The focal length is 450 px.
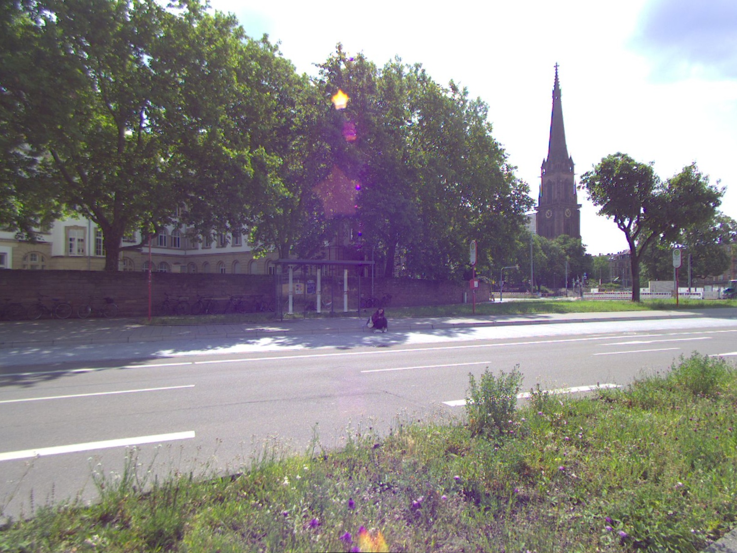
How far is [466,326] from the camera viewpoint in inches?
703

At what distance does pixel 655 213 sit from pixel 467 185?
13.6m

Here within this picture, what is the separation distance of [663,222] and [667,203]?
4.81ft

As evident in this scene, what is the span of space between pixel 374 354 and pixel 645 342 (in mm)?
7499

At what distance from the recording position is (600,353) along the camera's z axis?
1023 cm

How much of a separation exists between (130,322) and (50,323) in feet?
10.3

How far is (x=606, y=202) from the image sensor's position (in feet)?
111

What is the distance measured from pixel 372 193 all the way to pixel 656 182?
840 inches

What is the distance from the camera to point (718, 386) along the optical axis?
559cm

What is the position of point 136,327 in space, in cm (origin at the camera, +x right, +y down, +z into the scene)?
(-815, 171, 1574)

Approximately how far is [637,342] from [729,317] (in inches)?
538

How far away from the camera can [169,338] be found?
1423 cm

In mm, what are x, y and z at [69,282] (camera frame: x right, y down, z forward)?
(-14050, 267, 21049)

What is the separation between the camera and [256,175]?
1974 centimetres

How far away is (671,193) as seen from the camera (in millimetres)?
32043

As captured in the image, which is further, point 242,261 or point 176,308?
point 242,261

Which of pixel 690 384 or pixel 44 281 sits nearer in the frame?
pixel 690 384

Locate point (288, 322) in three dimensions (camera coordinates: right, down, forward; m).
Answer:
(-3.10, 1.72, 17.40)

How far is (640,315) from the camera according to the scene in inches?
901

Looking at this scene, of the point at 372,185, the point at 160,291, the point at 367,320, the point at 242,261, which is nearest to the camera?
the point at 367,320

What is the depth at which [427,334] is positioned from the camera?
51.9 ft

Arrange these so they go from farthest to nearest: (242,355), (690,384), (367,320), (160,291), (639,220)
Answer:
1. (639,220)
2. (160,291)
3. (367,320)
4. (242,355)
5. (690,384)

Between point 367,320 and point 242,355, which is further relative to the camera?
point 367,320
